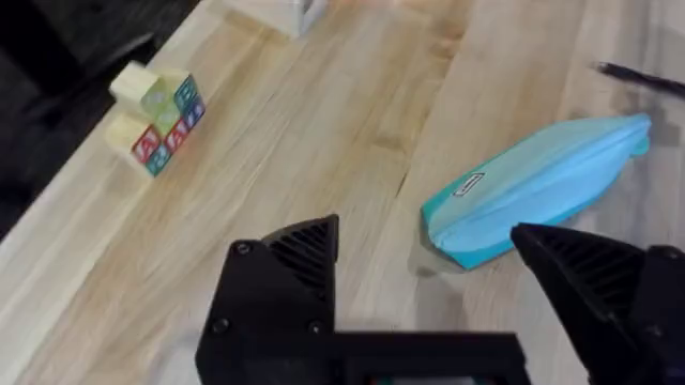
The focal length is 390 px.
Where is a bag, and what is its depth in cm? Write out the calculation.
Location: (535, 186)
Opposite edges: (431, 243), (650, 118)
Apparent size = sqrt((650 - 431)^2 + (243 - 118)^2) = 252 px
Real size ≈ 22.2 cm
Depth = focal length * real size / apparent size = 390 * 22.2 / 252 = 34.4 cm
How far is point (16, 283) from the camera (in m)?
0.345
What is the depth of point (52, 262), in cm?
35.5
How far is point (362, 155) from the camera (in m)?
0.419
